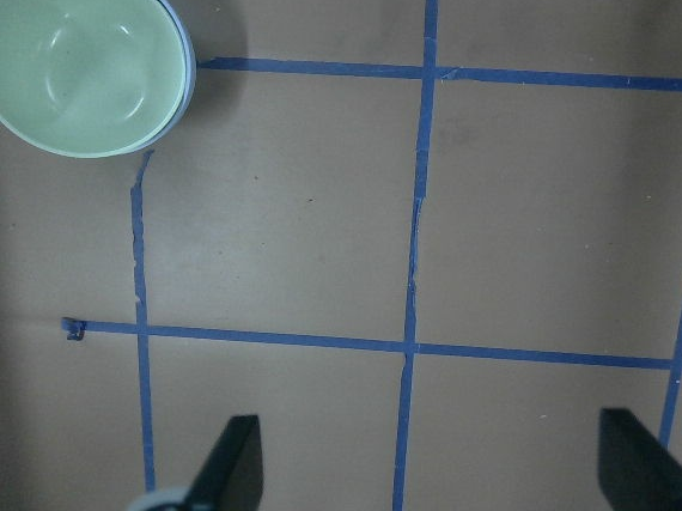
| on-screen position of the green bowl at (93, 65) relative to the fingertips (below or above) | Above. |
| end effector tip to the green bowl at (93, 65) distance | 42.4 centimetres. |
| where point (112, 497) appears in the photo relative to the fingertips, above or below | Below. |
